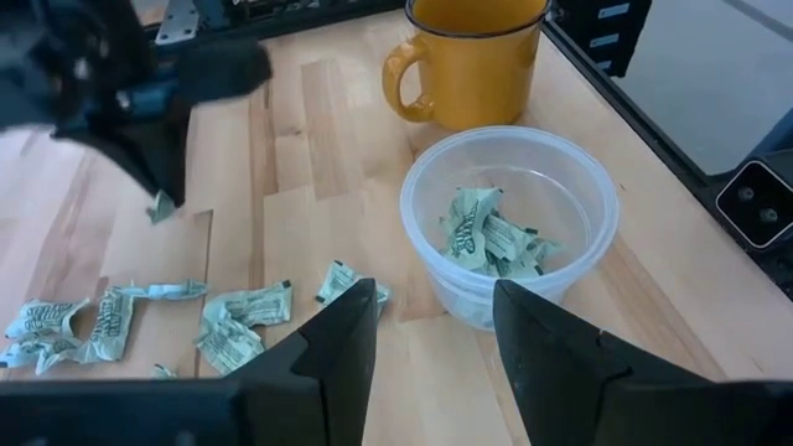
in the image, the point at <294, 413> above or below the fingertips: below
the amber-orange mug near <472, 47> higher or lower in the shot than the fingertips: higher
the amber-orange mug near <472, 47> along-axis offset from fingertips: 0.220 metres
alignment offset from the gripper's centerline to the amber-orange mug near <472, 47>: right: 0.042 metres, then up: 0.079 metres
